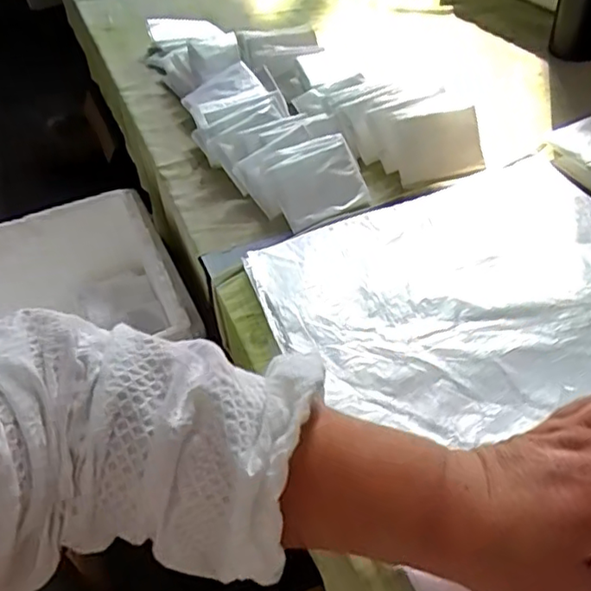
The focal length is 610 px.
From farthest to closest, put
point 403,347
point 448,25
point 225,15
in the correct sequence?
point 225,15 > point 448,25 > point 403,347

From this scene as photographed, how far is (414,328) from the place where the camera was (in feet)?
1.535

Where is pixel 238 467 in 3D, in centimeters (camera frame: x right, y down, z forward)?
(-2.5, 7.8, 28.2)

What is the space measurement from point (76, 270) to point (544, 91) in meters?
0.605

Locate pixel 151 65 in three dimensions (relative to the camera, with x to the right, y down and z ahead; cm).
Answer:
(-19.4, -31.3, 83.7)

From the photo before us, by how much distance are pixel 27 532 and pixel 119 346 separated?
91 millimetres

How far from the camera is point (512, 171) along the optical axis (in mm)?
600

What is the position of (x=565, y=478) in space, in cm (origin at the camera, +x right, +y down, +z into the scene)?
(12.4, 8.4, 27.4)

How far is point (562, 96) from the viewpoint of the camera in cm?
68.0

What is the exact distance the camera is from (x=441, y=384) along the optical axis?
0.431 metres

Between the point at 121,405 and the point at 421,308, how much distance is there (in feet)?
0.869

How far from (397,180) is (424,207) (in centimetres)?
5.9

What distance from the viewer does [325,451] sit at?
300mm

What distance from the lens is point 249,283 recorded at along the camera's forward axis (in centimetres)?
52.6

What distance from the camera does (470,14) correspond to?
845 millimetres

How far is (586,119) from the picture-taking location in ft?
1.978

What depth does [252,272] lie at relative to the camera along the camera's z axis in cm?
52.4

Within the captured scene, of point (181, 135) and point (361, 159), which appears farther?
point (181, 135)

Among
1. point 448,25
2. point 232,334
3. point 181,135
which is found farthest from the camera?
point 448,25

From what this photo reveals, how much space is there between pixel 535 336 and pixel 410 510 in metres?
0.212

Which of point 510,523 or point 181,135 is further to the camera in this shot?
point 181,135

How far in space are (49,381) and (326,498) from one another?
0.143 metres

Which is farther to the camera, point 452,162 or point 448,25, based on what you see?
point 448,25
